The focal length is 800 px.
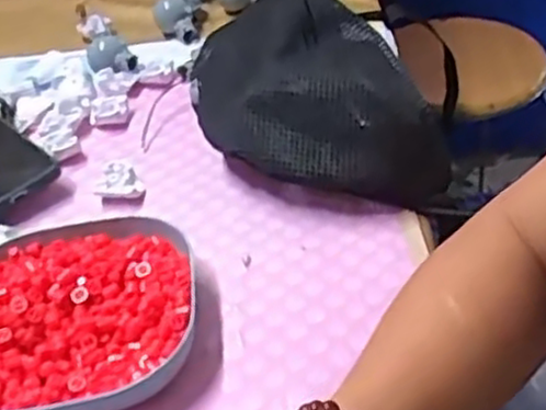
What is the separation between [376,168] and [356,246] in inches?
2.07

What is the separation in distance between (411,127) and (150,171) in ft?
0.674

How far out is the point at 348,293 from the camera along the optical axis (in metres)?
0.484

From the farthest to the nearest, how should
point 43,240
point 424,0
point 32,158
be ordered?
point 424,0 > point 32,158 > point 43,240

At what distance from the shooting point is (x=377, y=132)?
52.5 cm

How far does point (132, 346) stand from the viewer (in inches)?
17.73

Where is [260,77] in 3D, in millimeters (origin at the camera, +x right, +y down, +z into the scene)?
(-9, -91, 571)

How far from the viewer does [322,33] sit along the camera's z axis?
606 millimetres

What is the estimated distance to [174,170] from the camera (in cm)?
61.2

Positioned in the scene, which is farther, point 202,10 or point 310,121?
point 202,10

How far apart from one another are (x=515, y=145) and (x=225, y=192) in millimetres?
1374

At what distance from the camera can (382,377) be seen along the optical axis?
1.113ft

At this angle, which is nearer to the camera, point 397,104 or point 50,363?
point 50,363

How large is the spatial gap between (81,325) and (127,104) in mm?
265

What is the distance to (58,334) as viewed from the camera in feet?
1.527

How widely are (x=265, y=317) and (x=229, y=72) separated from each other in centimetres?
21.0

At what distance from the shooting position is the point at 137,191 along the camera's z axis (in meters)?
0.586

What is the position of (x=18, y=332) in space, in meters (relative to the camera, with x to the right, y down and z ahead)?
(-0.143, 0.072, 0.460)

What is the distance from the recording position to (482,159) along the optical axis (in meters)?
1.767

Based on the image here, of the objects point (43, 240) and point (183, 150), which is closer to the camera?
point (43, 240)

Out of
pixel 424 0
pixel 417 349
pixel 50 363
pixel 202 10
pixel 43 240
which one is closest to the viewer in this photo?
pixel 417 349

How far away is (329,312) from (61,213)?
22.8 cm

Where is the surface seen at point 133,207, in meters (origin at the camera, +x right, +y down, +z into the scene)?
(-0.101, 0.002, 0.586)
